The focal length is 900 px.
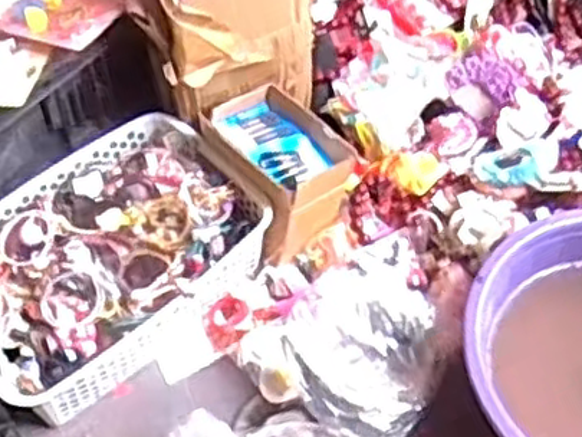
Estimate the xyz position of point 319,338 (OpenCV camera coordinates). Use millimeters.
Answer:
(27, 113, 846)

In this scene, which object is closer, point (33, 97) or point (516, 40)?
point (33, 97)

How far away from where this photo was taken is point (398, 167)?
3.251 feet

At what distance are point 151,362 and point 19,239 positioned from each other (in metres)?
0.172

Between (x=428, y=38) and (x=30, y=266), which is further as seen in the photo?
(x=428, y=38)

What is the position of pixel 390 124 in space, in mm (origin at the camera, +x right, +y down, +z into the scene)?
(111, -105, 993)

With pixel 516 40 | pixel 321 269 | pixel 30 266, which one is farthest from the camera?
pixel 516 40

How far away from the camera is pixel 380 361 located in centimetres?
84.7

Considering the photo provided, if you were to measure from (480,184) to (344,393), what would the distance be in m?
0.305

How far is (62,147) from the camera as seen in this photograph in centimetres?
93.4

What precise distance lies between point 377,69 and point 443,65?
9.6 cm

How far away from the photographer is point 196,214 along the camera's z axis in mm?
871

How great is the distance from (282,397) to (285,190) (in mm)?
196

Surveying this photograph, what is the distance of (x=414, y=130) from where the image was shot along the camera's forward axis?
1007 mm

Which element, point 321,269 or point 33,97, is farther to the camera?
point 321,269

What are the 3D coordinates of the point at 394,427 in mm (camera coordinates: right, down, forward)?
(93, 187, 803)

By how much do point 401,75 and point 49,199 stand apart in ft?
1.323

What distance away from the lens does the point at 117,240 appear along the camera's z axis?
840 mm

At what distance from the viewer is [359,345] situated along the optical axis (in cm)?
85.7

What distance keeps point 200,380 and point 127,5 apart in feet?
1.179

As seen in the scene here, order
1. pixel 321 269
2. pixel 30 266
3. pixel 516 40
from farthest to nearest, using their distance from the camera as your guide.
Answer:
pixel 516 40 > pixel 321 269 > pixel 30 266

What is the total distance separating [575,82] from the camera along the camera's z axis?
3.388 ft

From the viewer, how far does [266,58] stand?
2.923 feet
